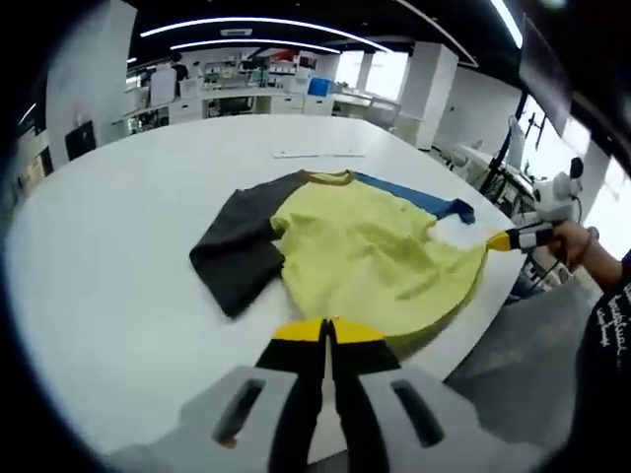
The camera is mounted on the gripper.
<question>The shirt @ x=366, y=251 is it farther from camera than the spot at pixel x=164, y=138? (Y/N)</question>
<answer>N</answer>
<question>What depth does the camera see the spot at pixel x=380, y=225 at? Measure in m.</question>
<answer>0.33m</answer>
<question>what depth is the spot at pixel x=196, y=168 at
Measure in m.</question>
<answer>0.43m</answer>
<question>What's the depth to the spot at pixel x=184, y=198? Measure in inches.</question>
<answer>13in</answer>
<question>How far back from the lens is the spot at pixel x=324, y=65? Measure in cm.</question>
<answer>507cm</answer>
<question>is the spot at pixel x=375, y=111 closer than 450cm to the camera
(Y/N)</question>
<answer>Y</answer>
